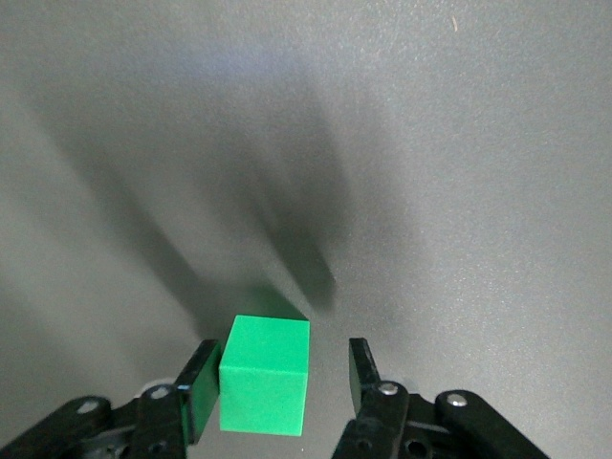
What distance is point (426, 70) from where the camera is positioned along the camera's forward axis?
0.423 feet

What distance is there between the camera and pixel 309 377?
18.4cm

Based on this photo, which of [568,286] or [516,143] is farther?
[568,286]

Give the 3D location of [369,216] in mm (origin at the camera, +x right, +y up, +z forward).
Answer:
(25, 7, 150)

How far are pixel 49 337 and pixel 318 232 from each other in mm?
139

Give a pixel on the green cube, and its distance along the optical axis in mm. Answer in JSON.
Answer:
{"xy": [265, 375], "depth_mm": 144}

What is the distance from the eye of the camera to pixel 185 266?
160 mm

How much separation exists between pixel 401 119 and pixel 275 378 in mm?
109

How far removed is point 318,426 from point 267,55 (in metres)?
0.179

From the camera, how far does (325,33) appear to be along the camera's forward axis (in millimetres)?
125

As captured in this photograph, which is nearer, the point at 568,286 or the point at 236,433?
the point at 568,286

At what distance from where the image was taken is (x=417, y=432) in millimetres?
104

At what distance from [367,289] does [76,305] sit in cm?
13.3

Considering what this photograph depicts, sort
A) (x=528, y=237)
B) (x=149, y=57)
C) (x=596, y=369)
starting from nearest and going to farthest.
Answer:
(x=149, y=57), (x=528, y=237), (x=596, y=369)

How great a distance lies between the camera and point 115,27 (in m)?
0.125

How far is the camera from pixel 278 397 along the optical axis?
0.147 metres

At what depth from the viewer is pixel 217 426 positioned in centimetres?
19.8

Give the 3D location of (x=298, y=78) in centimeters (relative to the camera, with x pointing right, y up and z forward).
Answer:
(-0.4, 5.5, 13.1)
